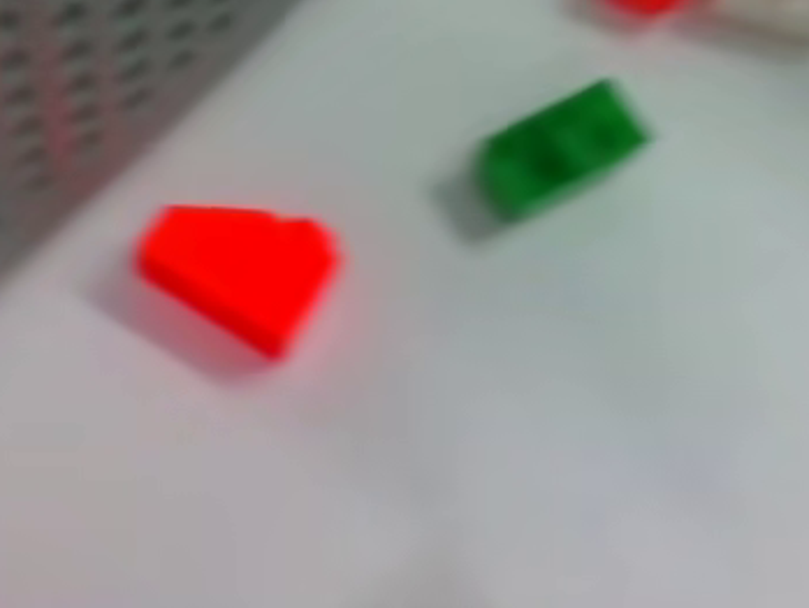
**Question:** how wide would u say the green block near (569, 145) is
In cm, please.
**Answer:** 1.6 cm

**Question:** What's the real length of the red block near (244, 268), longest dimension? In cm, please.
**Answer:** 3.1 cm

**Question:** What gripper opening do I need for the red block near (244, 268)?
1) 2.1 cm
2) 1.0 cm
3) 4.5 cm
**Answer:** 1

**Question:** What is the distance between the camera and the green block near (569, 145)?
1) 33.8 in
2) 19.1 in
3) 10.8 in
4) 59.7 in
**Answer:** 3

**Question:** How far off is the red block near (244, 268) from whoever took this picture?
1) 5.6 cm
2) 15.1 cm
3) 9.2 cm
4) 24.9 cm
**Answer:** 4

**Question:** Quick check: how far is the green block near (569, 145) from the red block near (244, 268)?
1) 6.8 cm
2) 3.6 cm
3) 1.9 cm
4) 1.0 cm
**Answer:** 1

